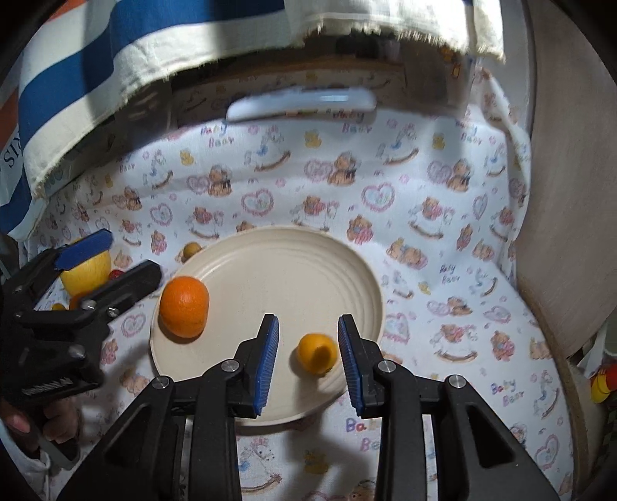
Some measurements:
How far from the camera would you say point 314,419 is? Give it in millimeters. Just the number.
=> 132
How far from the camera would you say point 382,129 is? Give it in millimeters. Just the number.
=> 194
How far from the camera would you say point 123,180 is? Give it in millimeters. Just the number.
=> 215
How far from the camera would you say point 437,186 is? Give it in millimeters. Just the number.
=> 219
How far from the camera would you say point 275,197 is? Give it in millimeters. Just the number.
=> 246
